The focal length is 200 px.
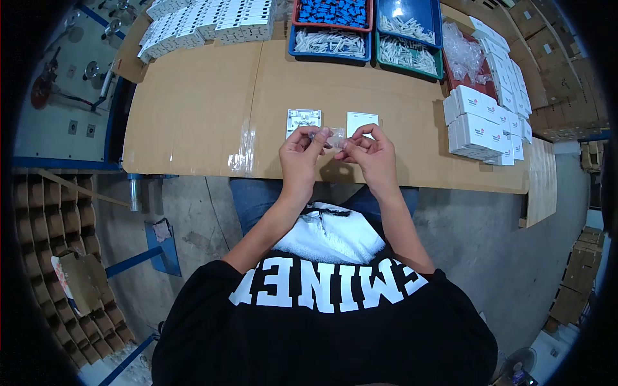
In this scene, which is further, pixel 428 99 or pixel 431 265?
pixel 428 99

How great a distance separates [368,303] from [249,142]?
46.3cm

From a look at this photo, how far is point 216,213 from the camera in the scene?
1222 mm

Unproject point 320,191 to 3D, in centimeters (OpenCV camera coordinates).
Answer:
(3.9, 2.7, 121.6)

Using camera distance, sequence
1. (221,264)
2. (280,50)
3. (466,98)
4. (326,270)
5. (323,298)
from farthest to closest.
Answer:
(280,50)
(466,98)
(221,264)
(326,270)
(323,298)

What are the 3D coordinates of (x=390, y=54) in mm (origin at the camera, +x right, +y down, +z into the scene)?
(235, -408, 477)

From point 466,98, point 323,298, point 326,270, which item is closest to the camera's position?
point 323,298

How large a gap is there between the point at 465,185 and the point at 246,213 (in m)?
0.674

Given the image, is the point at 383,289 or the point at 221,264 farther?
the point at 221,264

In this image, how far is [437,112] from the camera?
49.7 cm

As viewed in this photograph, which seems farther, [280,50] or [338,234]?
[280,50]

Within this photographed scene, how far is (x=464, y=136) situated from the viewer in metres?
0.398

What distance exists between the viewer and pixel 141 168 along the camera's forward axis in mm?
513

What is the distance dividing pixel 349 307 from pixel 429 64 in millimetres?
695

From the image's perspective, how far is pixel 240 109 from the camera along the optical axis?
500mm

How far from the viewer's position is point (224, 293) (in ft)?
0.829

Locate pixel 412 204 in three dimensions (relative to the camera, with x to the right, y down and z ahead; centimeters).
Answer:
(30.4, 5.3, 55.5)

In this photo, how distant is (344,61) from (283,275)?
0.559m

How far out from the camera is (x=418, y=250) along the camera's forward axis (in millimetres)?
342

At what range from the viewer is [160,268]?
3.957 ft

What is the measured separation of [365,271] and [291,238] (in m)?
0.139

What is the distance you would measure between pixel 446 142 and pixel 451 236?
1.037 meters

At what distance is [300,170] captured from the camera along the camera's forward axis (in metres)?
0.330
